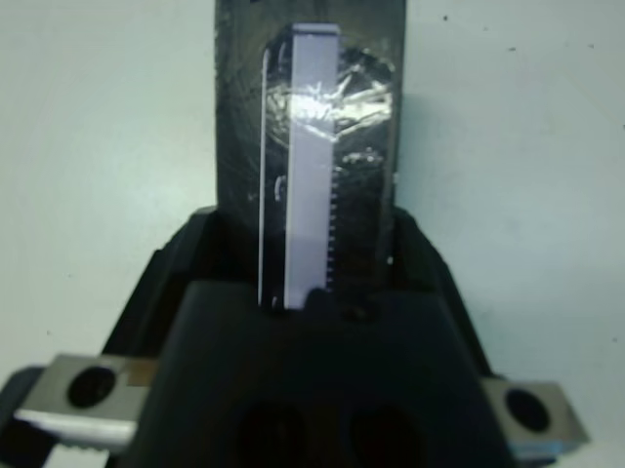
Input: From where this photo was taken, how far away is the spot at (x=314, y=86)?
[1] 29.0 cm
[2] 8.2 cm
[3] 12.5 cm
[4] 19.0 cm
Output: [2]
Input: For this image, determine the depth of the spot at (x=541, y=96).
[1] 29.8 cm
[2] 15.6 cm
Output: [2]
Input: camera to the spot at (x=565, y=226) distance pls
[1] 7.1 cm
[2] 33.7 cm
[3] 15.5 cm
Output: [3]
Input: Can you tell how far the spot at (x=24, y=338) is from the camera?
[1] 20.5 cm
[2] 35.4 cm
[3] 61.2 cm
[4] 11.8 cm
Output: [1]
